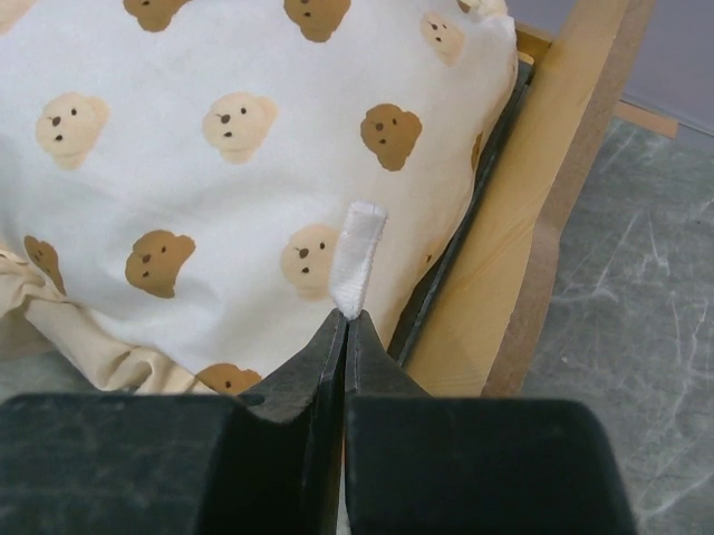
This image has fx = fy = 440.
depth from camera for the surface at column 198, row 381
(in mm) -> about 234mm
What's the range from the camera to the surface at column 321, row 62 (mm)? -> about 241mm
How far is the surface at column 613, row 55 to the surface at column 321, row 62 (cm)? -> about 15.2cm
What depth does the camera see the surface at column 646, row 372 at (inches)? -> about 14.7in
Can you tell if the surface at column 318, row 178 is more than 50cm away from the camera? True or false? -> false
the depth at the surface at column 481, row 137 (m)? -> about 0.299m
